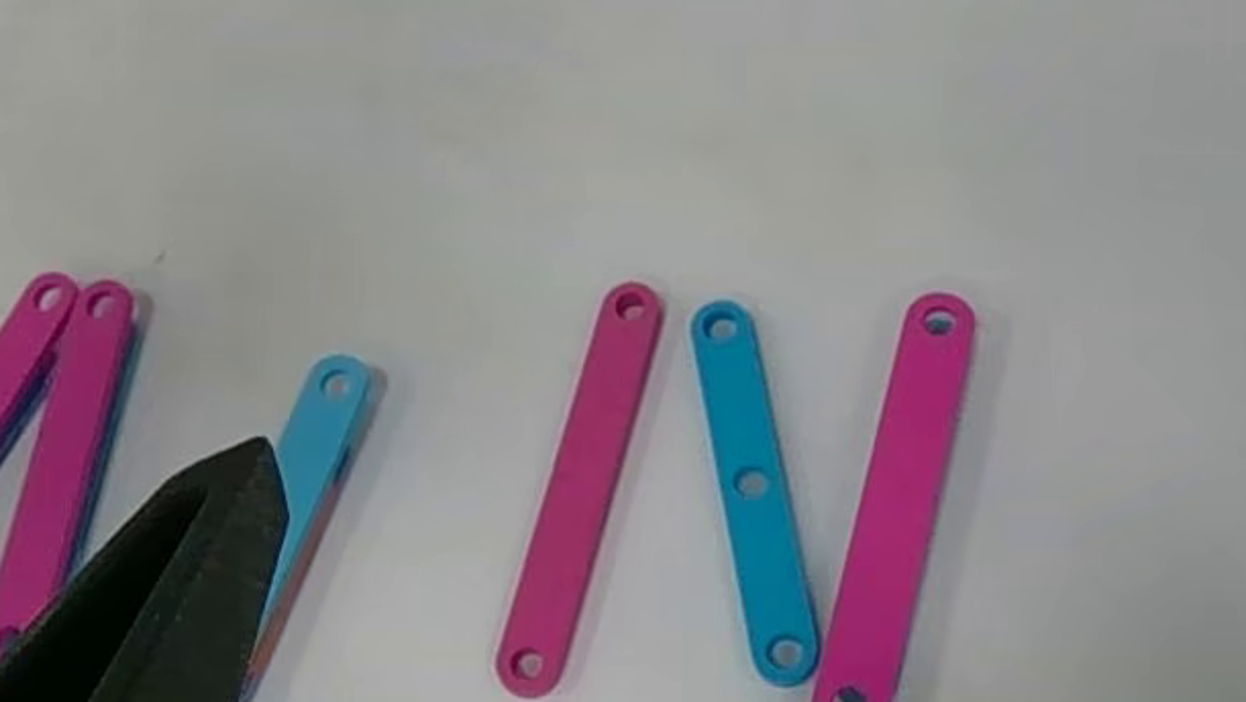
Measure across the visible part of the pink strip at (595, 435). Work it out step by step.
Physical span ~ 12.7 cm
Edges: (521, 694), (639, 284)
Span in the image = sqrt((639 - 521)**2 + (694 - 284)**2) = 427 px
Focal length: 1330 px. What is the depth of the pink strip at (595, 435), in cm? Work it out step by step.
Depth = focal length * physical span / span in the image = 1330 * 12.7 / 427 = 39.6 cm
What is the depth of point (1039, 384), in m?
0.37
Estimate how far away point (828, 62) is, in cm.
42.2
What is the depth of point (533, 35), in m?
0.45
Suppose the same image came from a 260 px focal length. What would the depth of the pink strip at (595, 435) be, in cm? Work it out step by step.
Depth = focal length * physical span / span in the image = 260 * 12.7 / 427 = 7.7 cm
